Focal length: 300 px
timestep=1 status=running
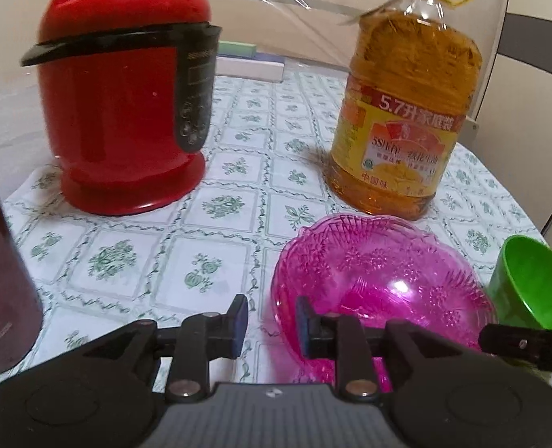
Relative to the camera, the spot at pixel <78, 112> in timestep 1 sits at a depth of 0.22 m.
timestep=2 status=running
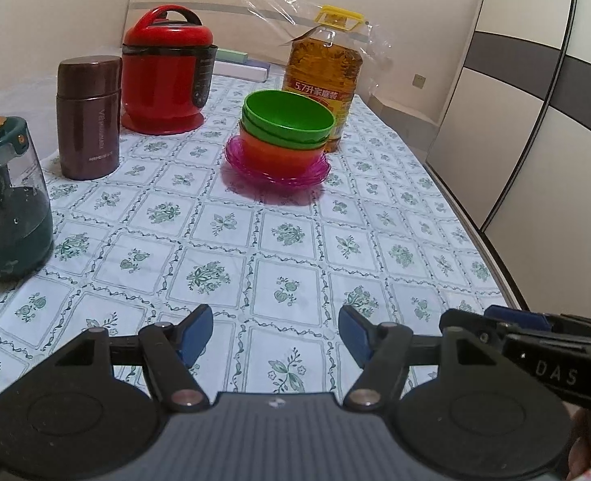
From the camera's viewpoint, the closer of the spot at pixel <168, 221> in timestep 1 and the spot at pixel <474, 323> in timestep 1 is the spot at pixel <474, 323> in timestep 1.
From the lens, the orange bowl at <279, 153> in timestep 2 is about 0.43 m away.
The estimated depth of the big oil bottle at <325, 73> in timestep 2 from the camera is 0.57 m.
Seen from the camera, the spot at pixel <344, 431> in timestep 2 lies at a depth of 0.05 m.
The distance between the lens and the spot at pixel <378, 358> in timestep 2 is 0.08 m.
